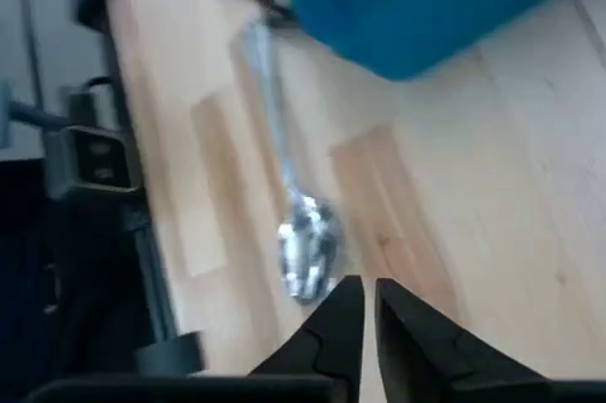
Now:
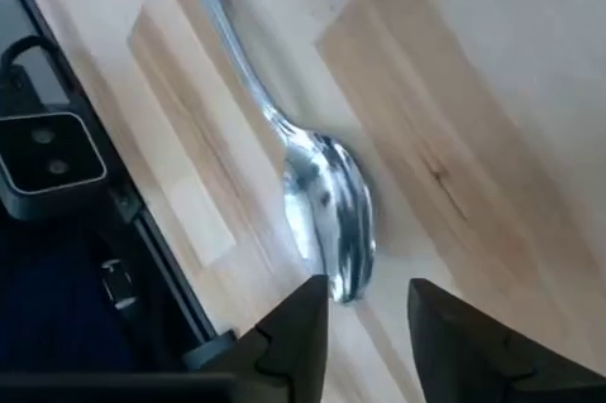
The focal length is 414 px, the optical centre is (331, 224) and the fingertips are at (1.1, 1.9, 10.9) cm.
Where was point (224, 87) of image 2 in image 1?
[255, 157]
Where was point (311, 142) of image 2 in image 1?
[311, 203]
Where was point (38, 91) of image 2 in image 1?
[98, 116]
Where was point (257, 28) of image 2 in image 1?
[294, 128]
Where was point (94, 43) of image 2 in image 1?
[164, 100]
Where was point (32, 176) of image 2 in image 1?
[85, 172]
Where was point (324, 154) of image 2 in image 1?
[318, 212]
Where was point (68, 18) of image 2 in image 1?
[147, 78]
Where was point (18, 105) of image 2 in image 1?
[88, 122]
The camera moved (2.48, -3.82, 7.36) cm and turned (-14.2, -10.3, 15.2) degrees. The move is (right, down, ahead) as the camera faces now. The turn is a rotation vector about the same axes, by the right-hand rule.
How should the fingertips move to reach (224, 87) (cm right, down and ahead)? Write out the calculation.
In image 1: (255, 157)
Lens distortion: small
Corrected for the turn = (255, 157) rotated by (14.2, 10.3, -15.2) degrees = (298, 63)
Disparity in x = 298 - 224 = 74 px
Pixels from centre = 298 - 331 = -33 px
Depth = (focal length * move right - pixels from centre * move ahead) / disparity = (414 * 2.48 - (-33) * 7.36) / 74 = (1026.72 - (-242.88)) / 74 = 1269.6 / 74 = 17.2 cm
Right of the camera = (x - centre x) * depth / focal length = (224 - 331) * 17.2 / 414 = -4.4 cm
Down from the camera = (y - centre y) * depth / focal length = (87 - 224) * 17.2 / 414 = -5.7 cm
From the fingertips = (right, down, depth) - fingertips = (-4.4, -5.7, 17.2) - (1.1, 1.9, 10.9) = (-5.5, -7.6, 6.3) cm
Would the fingertips close on that exact spot? no
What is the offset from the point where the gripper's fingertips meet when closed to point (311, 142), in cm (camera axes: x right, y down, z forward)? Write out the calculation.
In image 1: (311, 203)
Lens distortion: small
Corrected for the turn = (311, 203) rotated by (14.2, 10.3, -15.2) degrees = (367, 93)
Disparity in x = 367 - 311 = 56 px
Pixels from centre = 367 - 331 = 36 px
Depth = (focal length * move right - pixels from centre * move ahead) / disparity = (414 * 2.48 - 36 * 7.36) / 56 = (1026.72 - 264.96) / 56 = 761.76 / 56 = 13.6 cm
Right of the camera = (x - centre x) * depth / focal length = (311 - 331) * 13.6 / 414 = -0.7 cm
Down from the camera = (y - centre y) * depth / focal length = (142 - 224) * 13.6 / 414 = -2.7 cm
From the fingertips = (right, down, depth) - fingertips = (-0.7, -2.7, 13.6) - (1.1, 1.9, 10.9) = (-1.8, -4.6, 2.7) cm
Would the fingertips close on that exact spot? no
